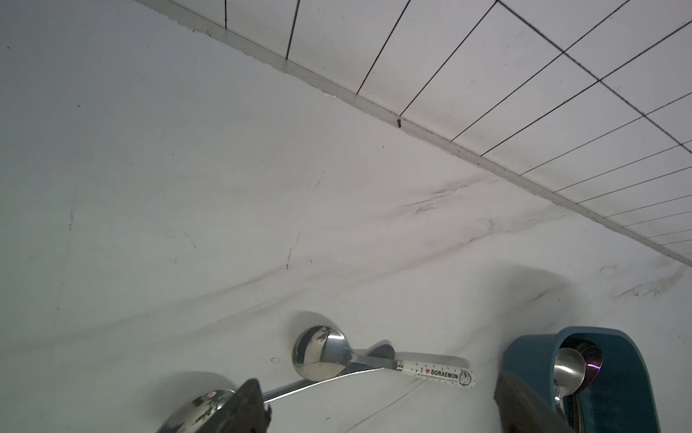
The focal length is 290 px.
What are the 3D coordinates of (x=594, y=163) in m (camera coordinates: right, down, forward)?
(0.309, -0.062, 0.330)

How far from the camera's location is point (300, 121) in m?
0.275

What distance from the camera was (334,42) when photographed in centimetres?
26.9

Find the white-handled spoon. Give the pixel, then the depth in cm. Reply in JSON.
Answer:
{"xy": [321, 358], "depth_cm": 22.4}

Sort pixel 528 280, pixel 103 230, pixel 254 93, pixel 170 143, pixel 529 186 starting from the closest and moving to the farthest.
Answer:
pixel 103 230, pixel 170 143, pixel 254 93, pixel 528 280, pixel 529 186

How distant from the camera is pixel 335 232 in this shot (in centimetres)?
25.9

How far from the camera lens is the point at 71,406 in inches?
6.89

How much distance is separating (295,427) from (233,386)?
5.3 cm

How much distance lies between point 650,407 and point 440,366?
22.8cm

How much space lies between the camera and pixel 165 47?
0.251 meters

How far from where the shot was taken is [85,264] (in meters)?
0.194

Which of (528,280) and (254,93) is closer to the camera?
(254,93)

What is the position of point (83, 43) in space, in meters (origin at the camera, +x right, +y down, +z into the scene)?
(-0.185, -0.115, 0.230)

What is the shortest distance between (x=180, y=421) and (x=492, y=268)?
306 mm

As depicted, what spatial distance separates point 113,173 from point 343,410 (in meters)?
0.229

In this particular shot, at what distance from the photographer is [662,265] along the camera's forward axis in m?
0.473

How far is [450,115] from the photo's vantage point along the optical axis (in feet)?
1.026

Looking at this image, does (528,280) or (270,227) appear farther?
(528,280)

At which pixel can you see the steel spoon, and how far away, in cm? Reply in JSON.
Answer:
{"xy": [190, 420], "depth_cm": 18.1}
